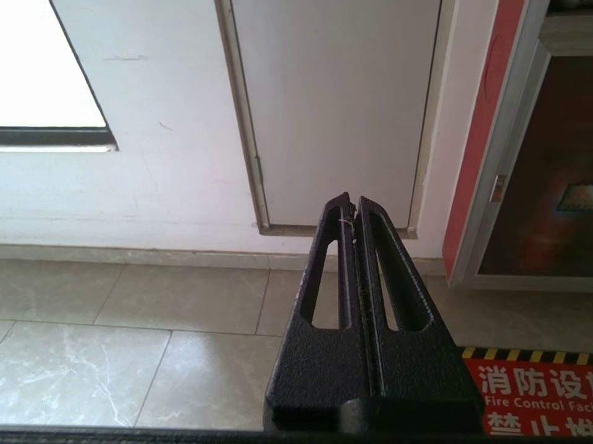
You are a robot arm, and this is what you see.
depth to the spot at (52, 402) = 1182 millimetres
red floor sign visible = yes
